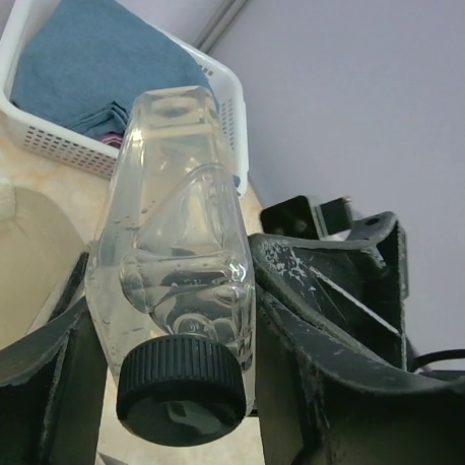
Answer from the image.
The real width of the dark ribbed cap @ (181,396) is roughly 3.3 centimetres.
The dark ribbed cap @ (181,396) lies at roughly 10.0 centimetres from the camera.
